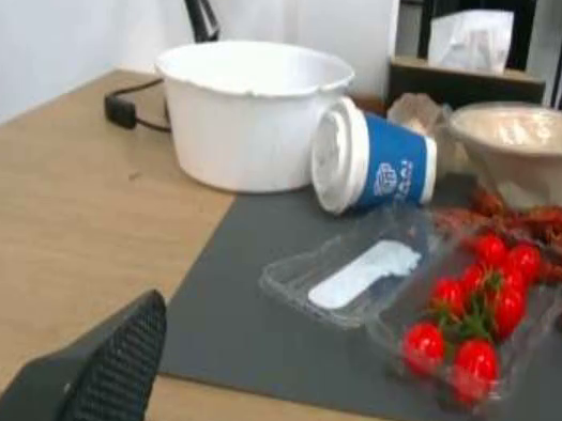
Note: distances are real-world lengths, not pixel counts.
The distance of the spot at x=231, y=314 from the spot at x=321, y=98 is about 21.4 centimetres.
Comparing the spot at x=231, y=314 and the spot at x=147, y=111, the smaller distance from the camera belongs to the spot at x=231, y=314.
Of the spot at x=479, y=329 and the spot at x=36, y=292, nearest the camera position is the spot at x=479, y=329.
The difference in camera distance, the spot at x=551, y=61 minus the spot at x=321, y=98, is 202.2 centimetres.
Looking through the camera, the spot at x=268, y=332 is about 36.5 centimetres away.
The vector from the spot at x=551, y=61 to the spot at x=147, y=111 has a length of 242.4 centimetres.
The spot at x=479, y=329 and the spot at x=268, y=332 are 14.6 centimetres apart.
